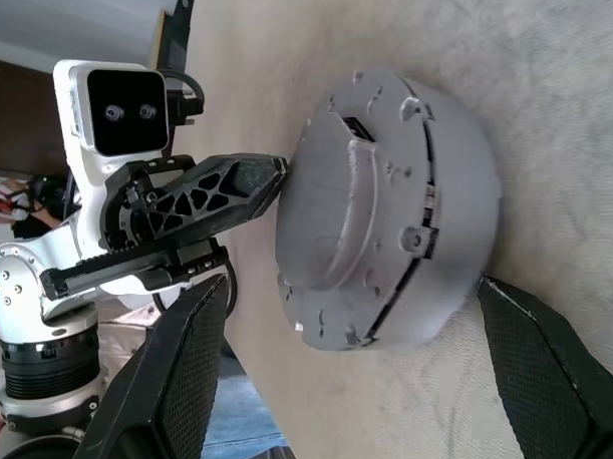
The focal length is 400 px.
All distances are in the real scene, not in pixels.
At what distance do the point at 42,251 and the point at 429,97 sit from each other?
222mm

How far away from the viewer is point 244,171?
145 millimetres

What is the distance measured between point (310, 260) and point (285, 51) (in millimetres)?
208

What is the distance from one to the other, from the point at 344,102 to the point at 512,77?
50mm

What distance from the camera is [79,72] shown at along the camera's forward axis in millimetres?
166

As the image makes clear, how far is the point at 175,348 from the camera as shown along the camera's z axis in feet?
0.229

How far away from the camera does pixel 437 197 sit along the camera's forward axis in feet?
0.312

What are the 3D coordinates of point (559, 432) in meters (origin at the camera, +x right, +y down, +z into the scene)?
(0.044, 0.035, 0.068)

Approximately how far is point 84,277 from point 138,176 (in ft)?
0.153

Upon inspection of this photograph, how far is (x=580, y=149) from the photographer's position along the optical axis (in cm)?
9.8

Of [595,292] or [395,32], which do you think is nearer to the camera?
[595,292]

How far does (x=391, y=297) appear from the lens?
0.097 metres

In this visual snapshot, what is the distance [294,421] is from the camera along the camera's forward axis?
22.4 centimetres

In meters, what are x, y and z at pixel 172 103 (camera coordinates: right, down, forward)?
(-0.069, -0.065, 0.202)

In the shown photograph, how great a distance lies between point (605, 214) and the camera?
0.301 ft

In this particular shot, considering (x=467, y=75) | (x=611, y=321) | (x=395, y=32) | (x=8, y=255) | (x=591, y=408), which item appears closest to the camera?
(x=591, y=408)

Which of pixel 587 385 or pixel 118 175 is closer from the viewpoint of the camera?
pixel 587 385
